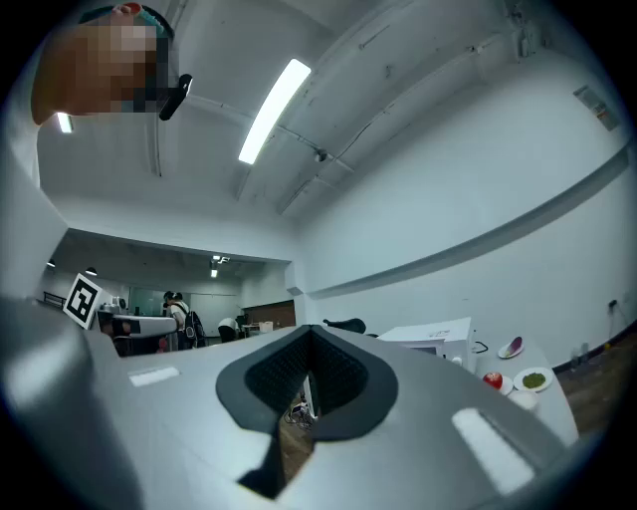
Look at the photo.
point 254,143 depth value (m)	1.325
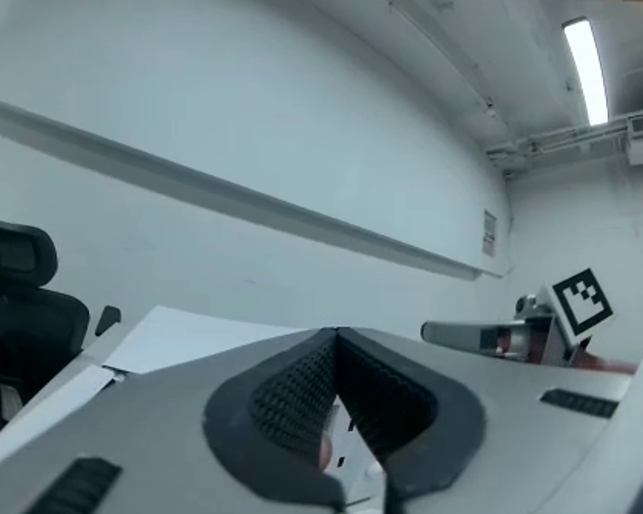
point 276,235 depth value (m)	1.394
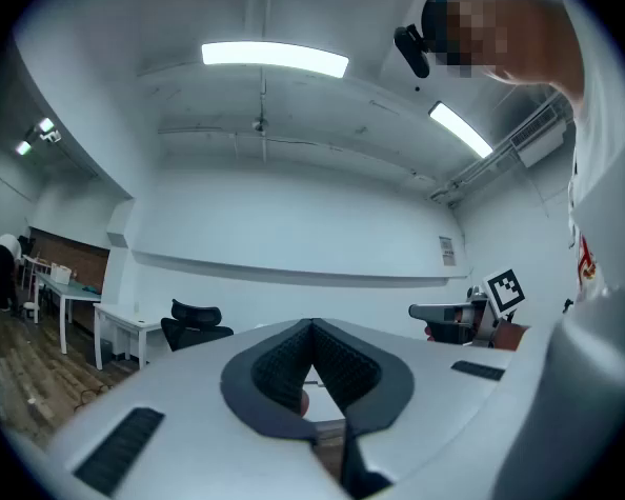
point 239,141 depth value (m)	1.756
